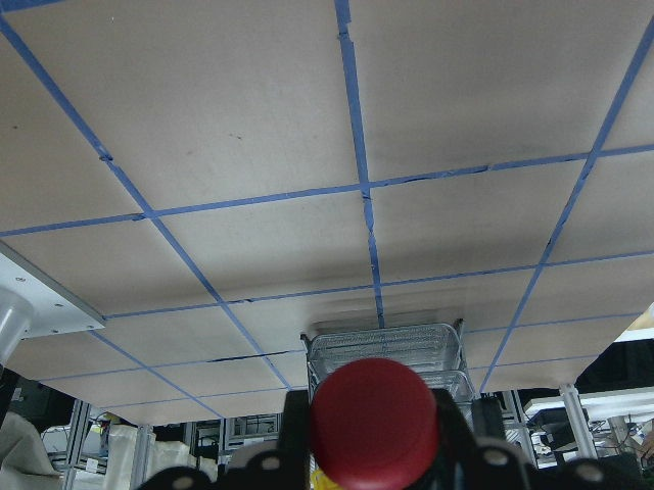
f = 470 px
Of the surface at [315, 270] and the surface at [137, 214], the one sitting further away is the surface at [315, 270].
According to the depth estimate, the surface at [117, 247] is 23.0 in from the camera.
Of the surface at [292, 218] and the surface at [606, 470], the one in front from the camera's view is the surface at [606, 470].
